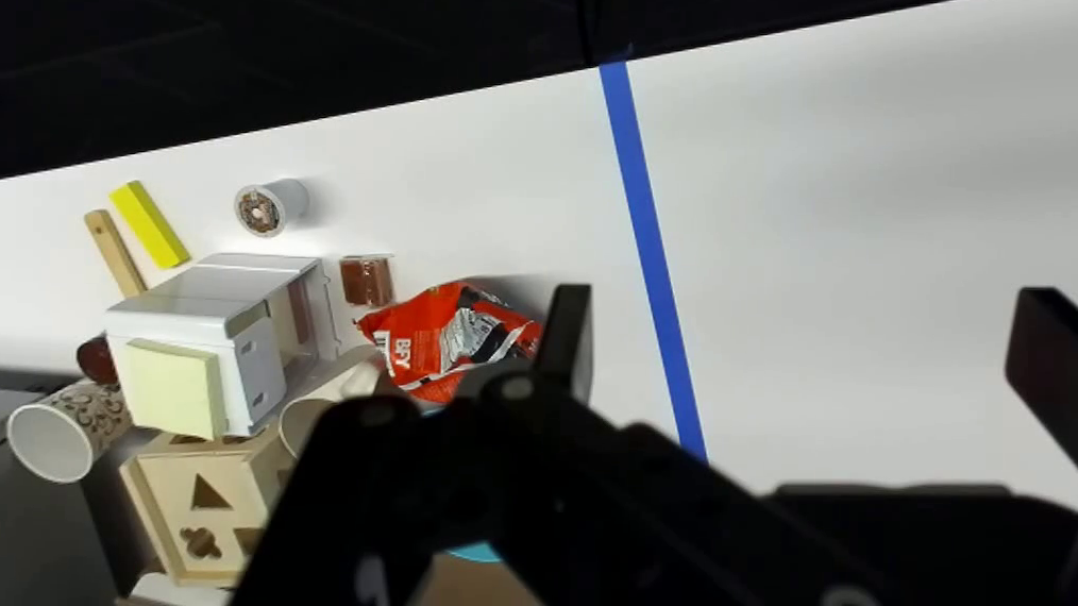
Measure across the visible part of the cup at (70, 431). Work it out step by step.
Physical size: about 7.9 cm
Edges: (55, 394), (88, 471)
Size in pixels = sqrt((88 - 55)^2 + (471 - 394)^2) = 84 px
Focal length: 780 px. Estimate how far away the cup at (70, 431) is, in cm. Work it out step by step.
Depth = focal length * physical size / size in pixels = 780 * 7.9 / 84 = 73.4 cm
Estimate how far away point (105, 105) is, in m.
1.828
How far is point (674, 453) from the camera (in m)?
0.093
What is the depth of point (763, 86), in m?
0.617
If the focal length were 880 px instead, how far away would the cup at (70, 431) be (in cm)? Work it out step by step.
Depth = focal length * physical size / size in pixels = 880 * 7.9 / 84 = 82.8 cm
